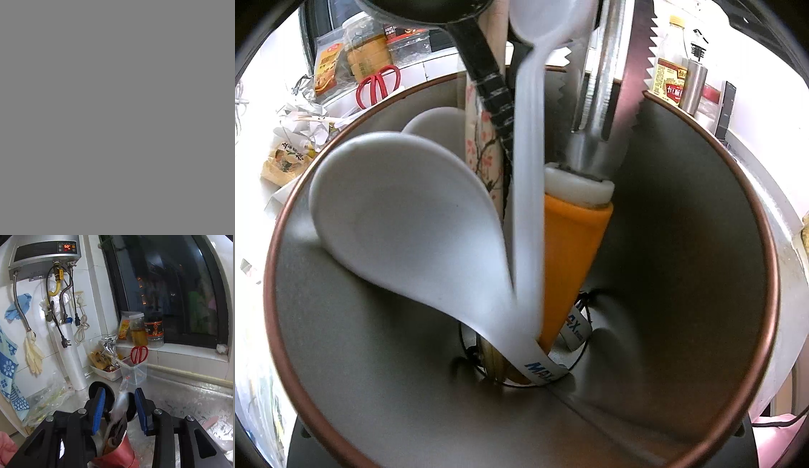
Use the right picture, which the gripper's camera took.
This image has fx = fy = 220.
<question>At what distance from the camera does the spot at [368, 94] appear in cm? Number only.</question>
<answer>24.4</answer>
